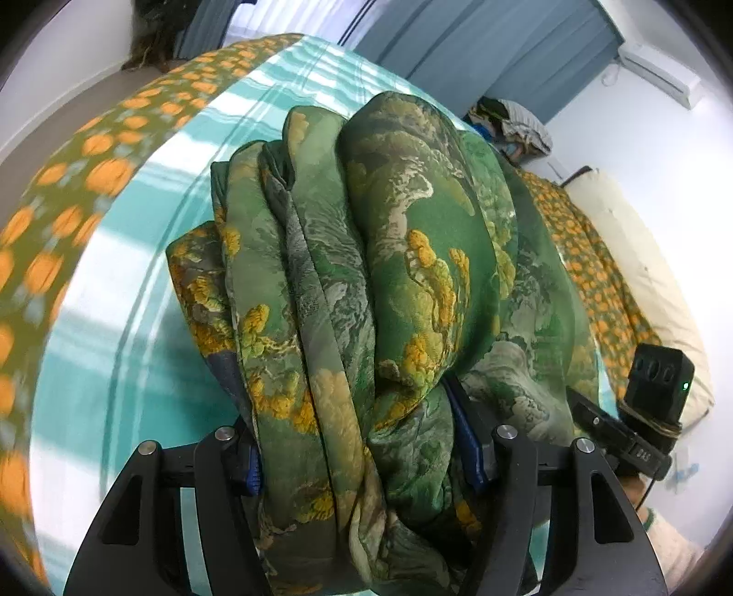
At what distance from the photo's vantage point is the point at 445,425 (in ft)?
0.26

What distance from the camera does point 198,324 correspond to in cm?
7.7

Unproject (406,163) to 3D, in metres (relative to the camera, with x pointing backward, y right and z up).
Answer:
(-0.088, 0.015, 0.048)

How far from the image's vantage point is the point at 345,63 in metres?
0.64

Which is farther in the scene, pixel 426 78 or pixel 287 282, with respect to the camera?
pixel 426 78

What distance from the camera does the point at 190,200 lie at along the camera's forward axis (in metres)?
0.17

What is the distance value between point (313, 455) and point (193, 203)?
18.6 cm

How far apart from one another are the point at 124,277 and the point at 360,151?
14.8 centimetres

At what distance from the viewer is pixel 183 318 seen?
136mm

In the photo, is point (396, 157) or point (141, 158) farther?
point (141, 158)

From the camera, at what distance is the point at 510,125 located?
1.69m

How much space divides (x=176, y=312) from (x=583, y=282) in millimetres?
1218

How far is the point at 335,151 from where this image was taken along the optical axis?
3.81 inches

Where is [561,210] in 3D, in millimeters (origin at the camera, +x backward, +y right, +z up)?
(-1145, 1030, 490)

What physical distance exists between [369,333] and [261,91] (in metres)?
0.41

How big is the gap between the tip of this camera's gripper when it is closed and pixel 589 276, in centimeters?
120.9

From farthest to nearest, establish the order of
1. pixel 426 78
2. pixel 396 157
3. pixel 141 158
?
1. pixel 426 78
2. pixel 141 158
3. pixel 396 157

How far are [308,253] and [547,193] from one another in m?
1.65

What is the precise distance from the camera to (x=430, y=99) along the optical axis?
38.62 inches

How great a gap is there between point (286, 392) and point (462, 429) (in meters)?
0.05

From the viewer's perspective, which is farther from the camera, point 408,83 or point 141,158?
point 408,83

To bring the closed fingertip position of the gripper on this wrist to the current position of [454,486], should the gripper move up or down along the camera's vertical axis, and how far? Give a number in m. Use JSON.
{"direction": "down", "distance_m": 0.020}

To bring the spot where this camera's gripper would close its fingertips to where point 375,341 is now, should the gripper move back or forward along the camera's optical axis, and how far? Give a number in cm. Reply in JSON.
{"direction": "back", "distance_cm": 5.1}

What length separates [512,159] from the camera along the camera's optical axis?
6.218 ft

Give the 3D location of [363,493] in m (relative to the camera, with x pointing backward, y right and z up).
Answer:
(-0.070, 0.000, -0.056)

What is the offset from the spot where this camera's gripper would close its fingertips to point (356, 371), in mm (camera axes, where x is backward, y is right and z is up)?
(55, -2, 17)

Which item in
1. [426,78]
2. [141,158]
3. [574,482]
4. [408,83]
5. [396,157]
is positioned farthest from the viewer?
[426,78]
